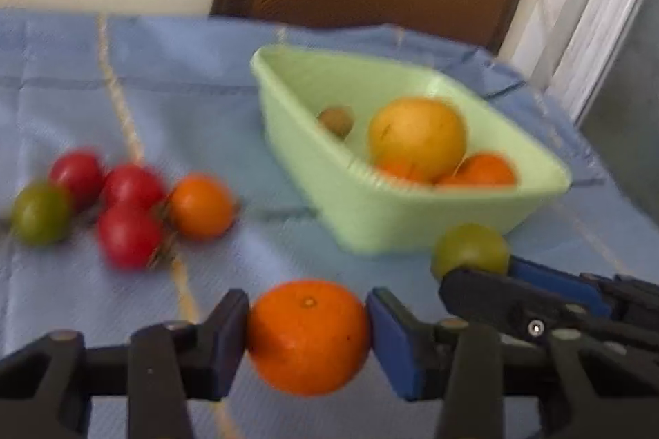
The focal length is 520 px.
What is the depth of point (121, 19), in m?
0.40
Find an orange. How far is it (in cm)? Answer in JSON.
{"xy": [308, 337], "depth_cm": 13.0}
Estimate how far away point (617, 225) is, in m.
0.40
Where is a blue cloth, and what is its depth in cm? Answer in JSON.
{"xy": [9, 91], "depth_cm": 29.5}
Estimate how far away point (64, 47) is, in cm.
36.8
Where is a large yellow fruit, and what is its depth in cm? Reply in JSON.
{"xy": [419, 132], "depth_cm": 29.3}
